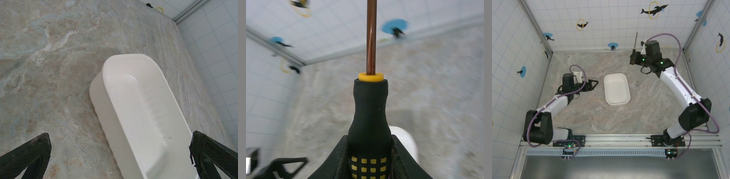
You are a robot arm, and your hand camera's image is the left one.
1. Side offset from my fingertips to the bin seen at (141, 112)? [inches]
That's 1.9 inches right.
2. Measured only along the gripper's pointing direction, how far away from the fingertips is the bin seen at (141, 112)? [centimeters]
That'd be 19.0 centimeters.
